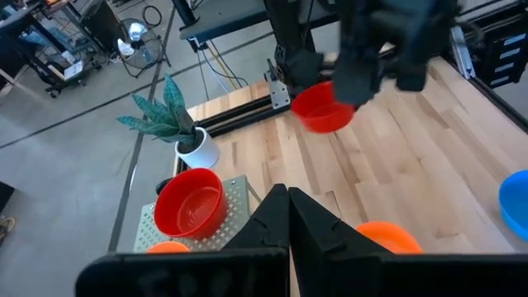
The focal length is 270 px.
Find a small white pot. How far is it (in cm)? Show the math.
Position in the image: (202, 157)
Edge pixels: (184, 161), (212, 141)
Size in pixels = √((212 - 184)² + (161 - 141)²) = 34 px
Actual size ≈ 9.0 cm
Distance = focal length × actual size / size in pixels = 270 × 9.0 / 34 = 71.5 cm
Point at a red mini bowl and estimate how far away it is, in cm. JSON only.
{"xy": [191, 203], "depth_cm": 48.2}
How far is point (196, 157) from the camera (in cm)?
69.6
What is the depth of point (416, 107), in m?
0.609
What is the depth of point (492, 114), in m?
0.532
